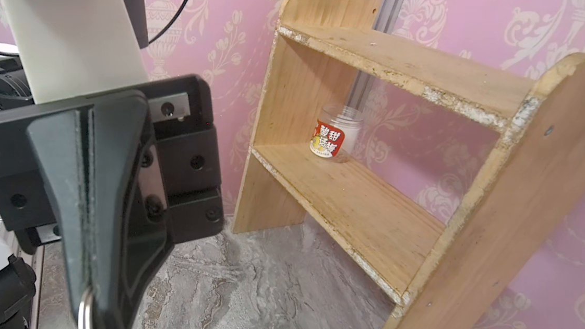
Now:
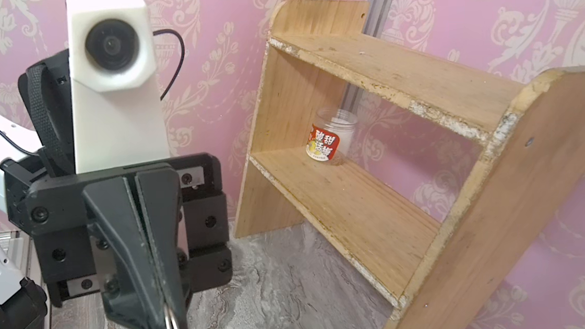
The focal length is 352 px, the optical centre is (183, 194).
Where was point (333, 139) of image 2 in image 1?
[338, 135]
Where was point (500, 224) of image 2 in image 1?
[511, 221]
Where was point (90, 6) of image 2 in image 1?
moved
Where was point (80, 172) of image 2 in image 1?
moved
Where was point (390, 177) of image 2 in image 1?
[393, 180]
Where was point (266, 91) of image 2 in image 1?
[272, 81]
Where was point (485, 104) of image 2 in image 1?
[501, 94]
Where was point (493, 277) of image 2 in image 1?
[499, 280]
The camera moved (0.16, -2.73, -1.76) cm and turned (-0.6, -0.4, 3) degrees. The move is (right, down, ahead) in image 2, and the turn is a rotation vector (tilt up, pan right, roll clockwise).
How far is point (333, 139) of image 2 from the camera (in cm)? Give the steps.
Same point in image 1: (338, 135)
Lens distortion: small
Without the rotation = (338, 135) rotated by (0.6, 0.4, -3) degrees = (338, 123)
Disparity in y = 123 - 139 = -16 px
Pixels from centre = 123 - 194 = -71 px
Depth = (focal length * move down - pixels from centre * move ahead) / disparity = (352 * (-2.73) - (-71) * (-1.76)) / (-16) = (-960.96 - 124.96) / (-16) = -1085.92 / (-16) = 67.9 cm
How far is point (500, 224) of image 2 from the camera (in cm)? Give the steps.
Same point in image 1: (511, 221)
Lens distortion: small
Without the rotation = (511, 221) rotated by (0.6, 0.4, -3) degrees = (516, 200)
Disparity in y = 200 - 224 = -24 px
Pixels from centre = 200 - 194 = 6 px
Depth = (focal length * move down - pixels from centre * move ahead) / disparity = (352 * (-2.73) - 6 * (-1.76)) / (-24) = (-960.96 - (-10.56)) / (-24) = -950.4 / (-24) = 39.6 cm
